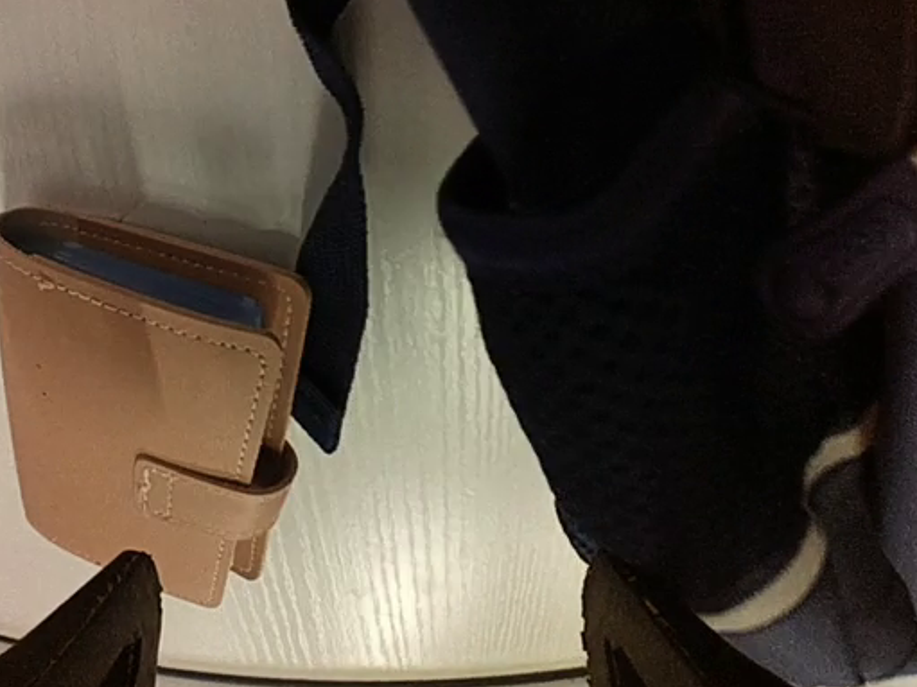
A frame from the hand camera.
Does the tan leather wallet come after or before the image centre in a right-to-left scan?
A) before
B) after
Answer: B
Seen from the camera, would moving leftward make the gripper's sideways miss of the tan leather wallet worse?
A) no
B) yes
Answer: A
